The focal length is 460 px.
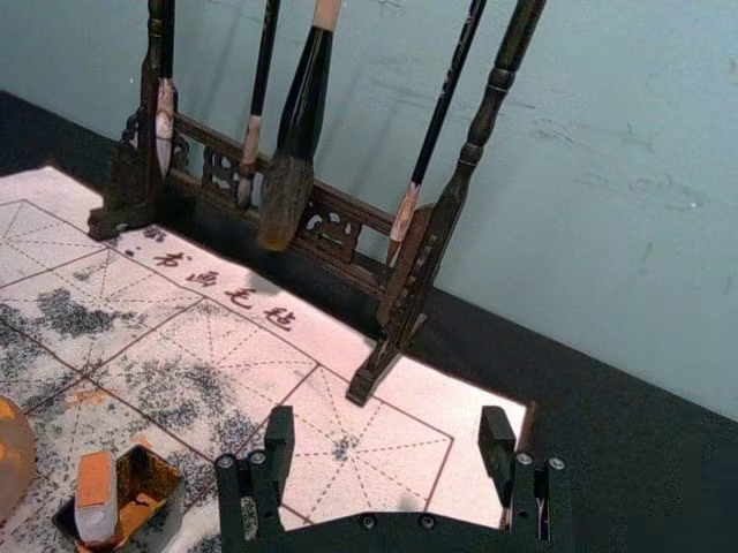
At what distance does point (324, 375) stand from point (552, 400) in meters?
0.174

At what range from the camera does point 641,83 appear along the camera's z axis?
12.53 inches

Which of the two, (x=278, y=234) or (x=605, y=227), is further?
(x=605, y=227)

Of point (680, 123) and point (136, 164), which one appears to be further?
point (136, 164)

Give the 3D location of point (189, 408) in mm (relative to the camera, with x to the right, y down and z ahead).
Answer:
(-100, 75, 257)

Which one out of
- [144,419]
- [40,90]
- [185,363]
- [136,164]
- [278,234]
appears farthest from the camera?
[40,90]

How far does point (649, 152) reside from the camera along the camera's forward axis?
1.090ft

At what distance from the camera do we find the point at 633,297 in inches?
14.72

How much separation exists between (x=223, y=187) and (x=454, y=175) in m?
0.188

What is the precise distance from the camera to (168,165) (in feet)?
1.174

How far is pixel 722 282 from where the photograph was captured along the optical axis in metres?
0.345

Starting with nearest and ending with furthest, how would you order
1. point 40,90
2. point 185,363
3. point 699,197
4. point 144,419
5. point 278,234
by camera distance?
1. point 144,419
2. point 185,363
3. point 278,234
4. point 699,197
5. point 40,90

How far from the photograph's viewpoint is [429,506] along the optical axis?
0.807 feet

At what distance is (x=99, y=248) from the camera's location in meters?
0.358

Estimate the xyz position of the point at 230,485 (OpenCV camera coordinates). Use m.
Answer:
(-0.038, 0.059, 0.127)

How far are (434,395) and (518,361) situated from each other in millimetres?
97

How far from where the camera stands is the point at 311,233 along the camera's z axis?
0.323 meters

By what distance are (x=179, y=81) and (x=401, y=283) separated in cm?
34.9

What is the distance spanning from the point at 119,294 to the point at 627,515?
360mm

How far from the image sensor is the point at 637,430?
1.091 ft

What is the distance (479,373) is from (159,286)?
25.0cm

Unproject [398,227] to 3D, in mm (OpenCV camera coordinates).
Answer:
(19, -30, 273)

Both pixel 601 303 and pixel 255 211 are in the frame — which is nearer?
pixel 255 211
